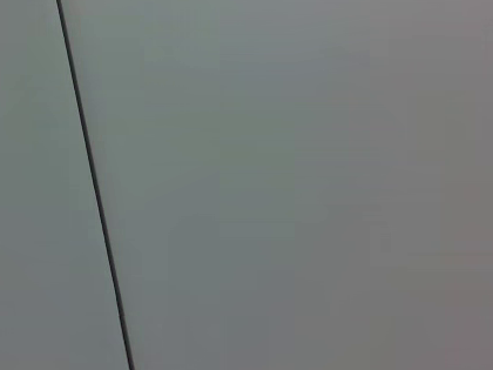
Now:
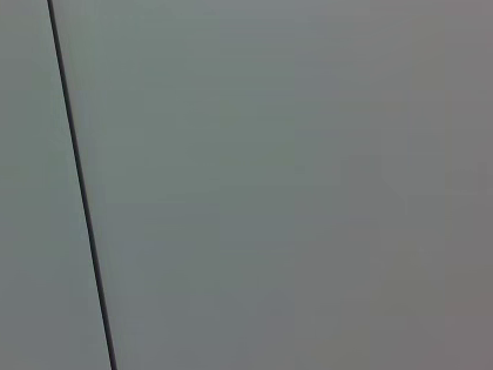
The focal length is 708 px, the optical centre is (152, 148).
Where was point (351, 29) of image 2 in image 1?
[359, 85]
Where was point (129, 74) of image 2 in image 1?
[149, 134]
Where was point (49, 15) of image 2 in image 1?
[72, 82]
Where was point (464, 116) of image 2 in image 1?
[473, 165]
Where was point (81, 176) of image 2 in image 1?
[106, 234]
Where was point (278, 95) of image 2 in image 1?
[292, 150]
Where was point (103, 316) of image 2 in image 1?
out of view
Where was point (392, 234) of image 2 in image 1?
[409, 282]
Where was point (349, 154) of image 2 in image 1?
[363, 205]
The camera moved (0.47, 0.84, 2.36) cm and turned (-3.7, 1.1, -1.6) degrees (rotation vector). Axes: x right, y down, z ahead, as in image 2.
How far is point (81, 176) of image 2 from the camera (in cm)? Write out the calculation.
Match in image 1: (106, 234)
Lens distortion: small
With the camera's turn undone = (106, 234) rotated by (3.7, -1.1, 1.6) degrees = (91, 186)
Shift in x = 91 − 81 = 10 px
Pixels from centre = 91 − 152 = -61 px
Depth = (focal length × move right − pixels from centre × move ahead) ÷ shift = (708 × 0.47 − (-61) × 2.36) ÷ 10 = (332.76 − (-143.96)) ÷ 10 = 476.72 ÷ 10 = 47.7 cm
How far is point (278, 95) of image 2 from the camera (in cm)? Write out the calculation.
Match in image 1: (292, 150)
Lens distortion: small
With the camera's turn undone = (292, 150) rotated by (3.7, -1.1, 1.6) degrees = (279, 108)
Shift in y = 108 − 95 = 13 px
Pixels from centre = 108 − 148 = -40 px
Depth = (focal length × move down − pixels from centre × move ahead) ÷ shift = (708 × 0.84 − (-40) × 2.36) ÷ 13 = (594.72 − (-94.4)) ÷ 13 = 689.12 ÷ 13 = 53.0 cm
